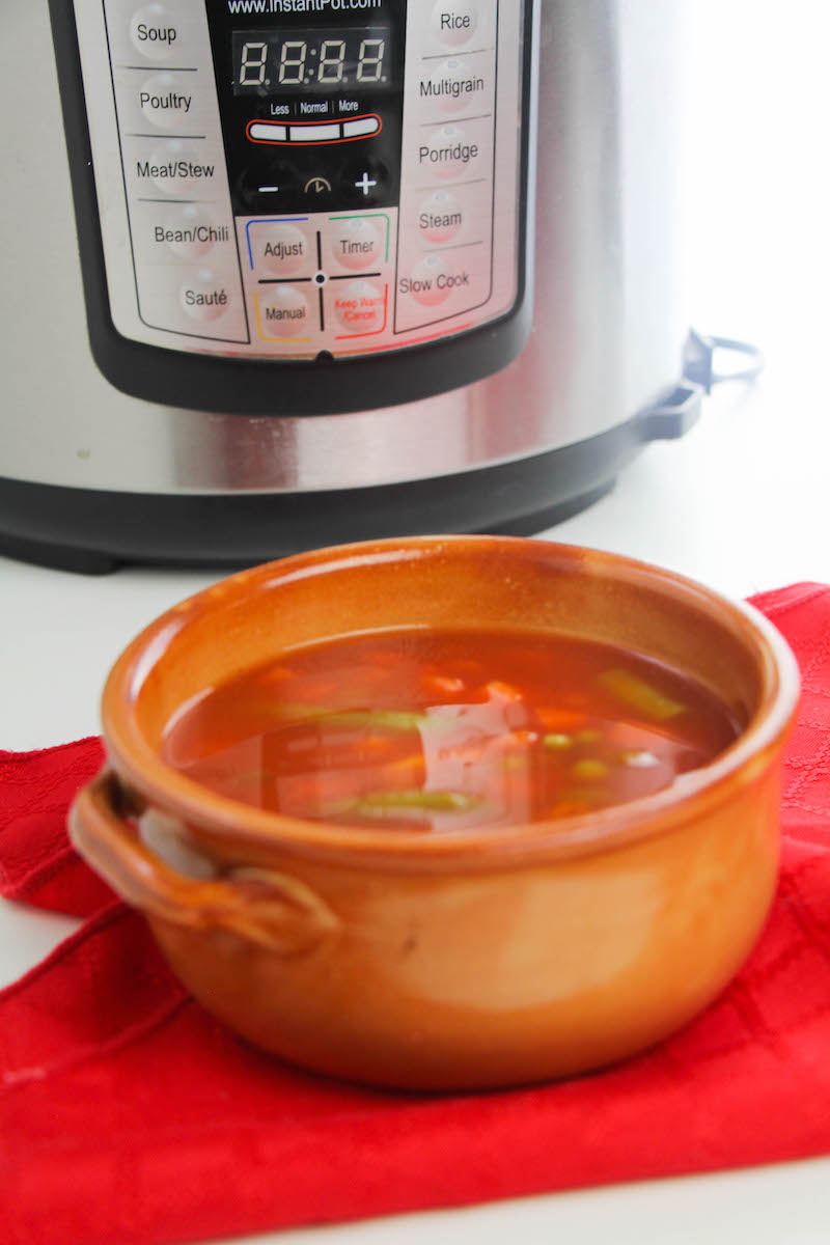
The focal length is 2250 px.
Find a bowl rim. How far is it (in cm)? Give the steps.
Location: (474, 839)
Endpoints: (106, 740), (793, 715)
Span in pixels = sqrt((793 - 106)^2 + (740 - 715)^2) = 687 px
Real span: about 13.2 cm
Depth = focal length * real span / span in pixels = 2250 * 13.2 / 687 = 43.2 cm
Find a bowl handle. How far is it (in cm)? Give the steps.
Location: (189, 896)
Endpoints: (70, 822), (322, 941)
Span in pixels = sqrt((322 - 70)^2 + (941 - 822)^2) = 279 px
Real span: about 5.3 cm
Depth = focal length * real span / span in pixels = 2250 * 5.3 / 279 = 42.7 cm
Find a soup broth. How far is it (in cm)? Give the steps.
Location: (447, 728)
Endpoints: (163, 743), (741, 723)
Span in pixels = sqrt((741 - 163)^2 + (743 - 723)^2) = 578 px
Real span: about 12.9 cm
Depth = focal length * real span / span in pixels = 2250 * 12.9 / 578 = 50.2 cm
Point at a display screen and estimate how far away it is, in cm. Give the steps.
Location: (311, 60)
Endpoints: (234, 63), (391, 56)
Span in pixels = sqrt((391 - 234)^2 + (63 - 56)^2) = 157 px
Real span: about 4.4 cm
Depth = focal length * real span / span in pixels = 2250 * 4.4 / 157 = 63.1 cm
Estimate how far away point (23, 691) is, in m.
0.67
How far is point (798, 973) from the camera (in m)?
0.49
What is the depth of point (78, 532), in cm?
73.3
